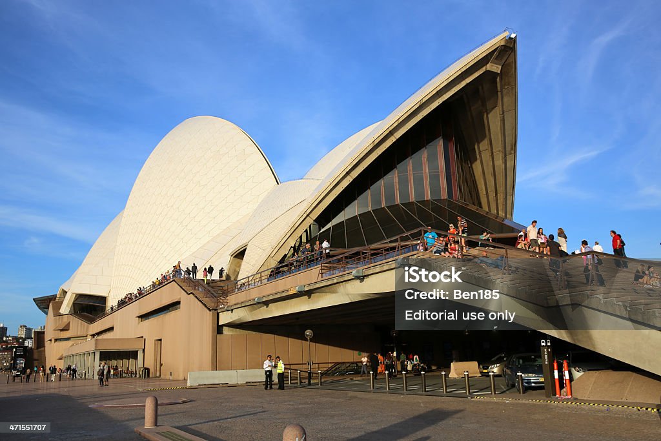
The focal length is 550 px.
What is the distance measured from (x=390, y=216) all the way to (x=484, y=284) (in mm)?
14684

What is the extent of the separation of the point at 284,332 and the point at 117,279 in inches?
1244

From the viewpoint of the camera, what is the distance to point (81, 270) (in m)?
63.1

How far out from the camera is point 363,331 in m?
29.7

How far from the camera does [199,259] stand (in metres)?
41.8

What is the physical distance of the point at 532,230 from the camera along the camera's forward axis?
17922 mm

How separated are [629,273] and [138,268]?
4474 cm

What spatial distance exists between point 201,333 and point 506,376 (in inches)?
628

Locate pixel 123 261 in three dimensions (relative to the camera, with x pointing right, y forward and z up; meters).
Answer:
(-19.64, 52.53, -3.92)

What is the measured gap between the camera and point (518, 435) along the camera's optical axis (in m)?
8.20

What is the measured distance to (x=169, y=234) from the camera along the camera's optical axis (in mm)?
47031

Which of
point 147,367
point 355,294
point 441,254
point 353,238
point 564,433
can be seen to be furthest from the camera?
point 147,367

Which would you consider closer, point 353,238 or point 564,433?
point 564,433

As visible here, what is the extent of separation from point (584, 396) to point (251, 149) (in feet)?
130

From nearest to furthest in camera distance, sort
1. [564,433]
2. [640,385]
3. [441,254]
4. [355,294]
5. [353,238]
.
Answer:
1. [564,433]
2. [640,385]
3. [441,254]
4. [355,294]
5. [353,238]

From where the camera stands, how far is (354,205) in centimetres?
2928

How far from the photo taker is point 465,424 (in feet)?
31.1

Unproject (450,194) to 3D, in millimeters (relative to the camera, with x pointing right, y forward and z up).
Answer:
(6340, 29141, 1360)

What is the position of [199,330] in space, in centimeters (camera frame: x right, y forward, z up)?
(-659, 2775, -554)

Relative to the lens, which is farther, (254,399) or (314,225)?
(314,225)

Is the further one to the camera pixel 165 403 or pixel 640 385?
pixel 165 403

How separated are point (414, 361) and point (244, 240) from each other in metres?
13.4

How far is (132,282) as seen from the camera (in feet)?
166
